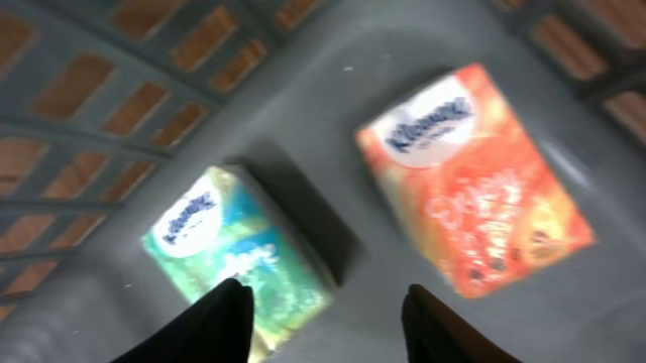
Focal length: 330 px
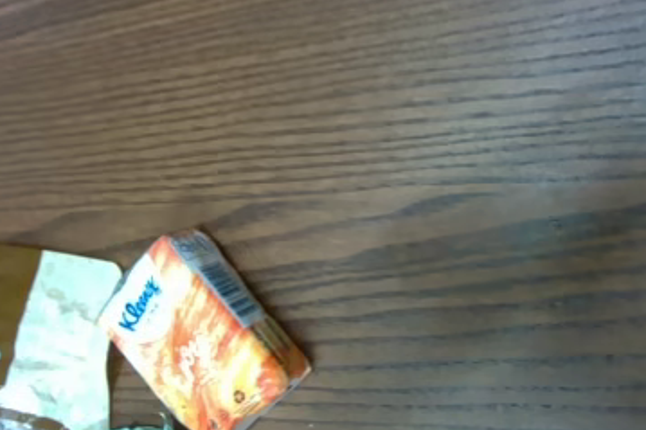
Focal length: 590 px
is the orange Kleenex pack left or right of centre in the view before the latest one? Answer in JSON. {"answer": "right"}
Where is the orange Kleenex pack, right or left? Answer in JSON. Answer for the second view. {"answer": "left"}
